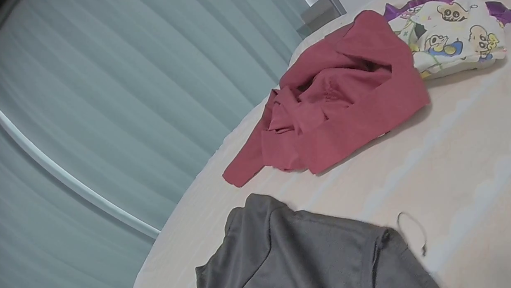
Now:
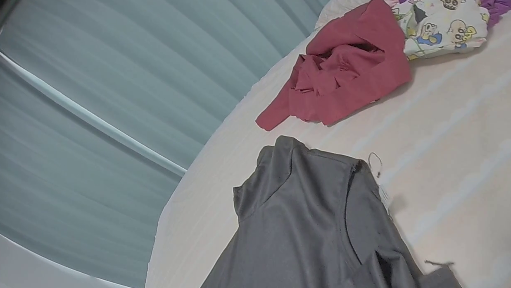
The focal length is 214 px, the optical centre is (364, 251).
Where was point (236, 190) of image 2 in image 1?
[199, 270]
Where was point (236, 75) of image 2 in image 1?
[209, 129]
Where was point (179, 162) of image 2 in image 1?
[154, 224]
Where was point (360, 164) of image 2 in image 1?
[388, 234]
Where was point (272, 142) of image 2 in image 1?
[242, 203]
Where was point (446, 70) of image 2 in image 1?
[472, 89]
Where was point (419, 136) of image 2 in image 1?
[474, 180]
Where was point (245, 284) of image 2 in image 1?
out of view
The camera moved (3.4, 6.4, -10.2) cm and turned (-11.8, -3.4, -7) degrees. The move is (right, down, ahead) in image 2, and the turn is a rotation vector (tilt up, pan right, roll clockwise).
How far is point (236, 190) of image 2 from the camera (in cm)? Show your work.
Same point in image 1: (199, 270)
Lens distortion: too large to triangulate
Depth ~ 37.3 cm
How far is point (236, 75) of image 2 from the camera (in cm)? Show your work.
Same point in image 1: (209, 129)
Lens distortion: too large to triangulate
Depth ~ 100.8 cm
